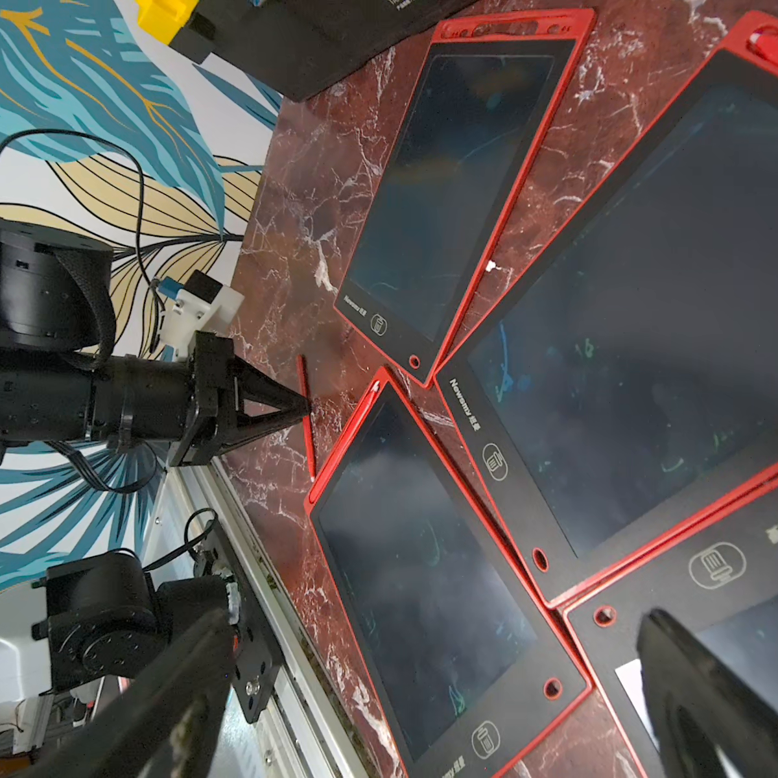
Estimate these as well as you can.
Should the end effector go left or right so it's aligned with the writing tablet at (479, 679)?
right
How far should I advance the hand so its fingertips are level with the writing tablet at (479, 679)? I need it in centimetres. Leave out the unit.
8.2
